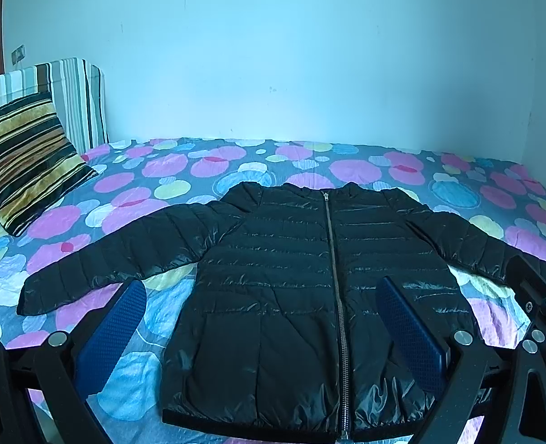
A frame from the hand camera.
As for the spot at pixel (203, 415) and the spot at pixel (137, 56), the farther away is the spot at pixel (137, 56).
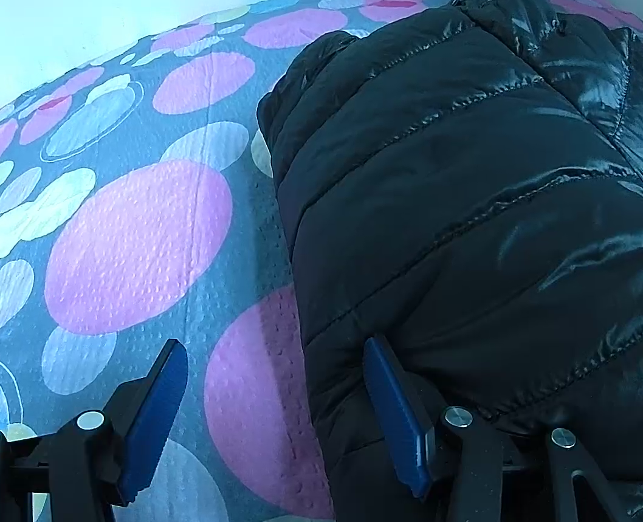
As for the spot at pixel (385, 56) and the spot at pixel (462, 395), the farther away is the spot at pixel (385, 56).
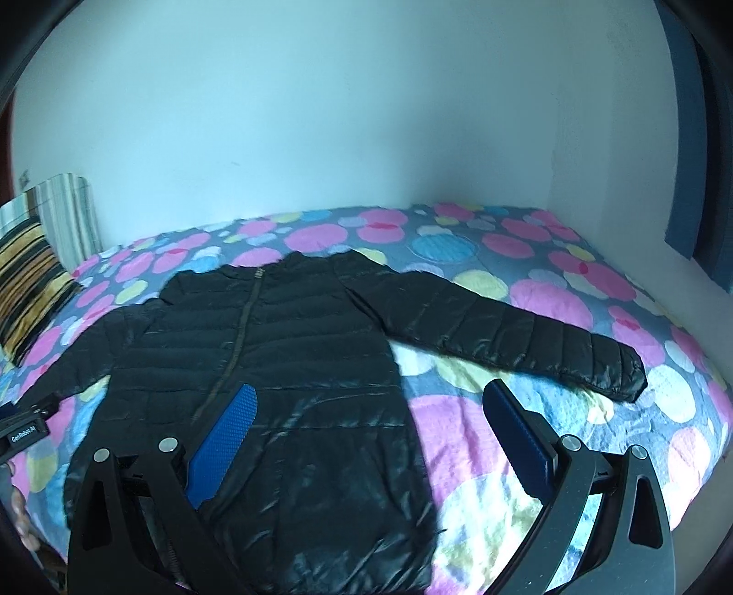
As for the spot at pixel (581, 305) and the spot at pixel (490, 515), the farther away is the spot at pixel (581, 305).
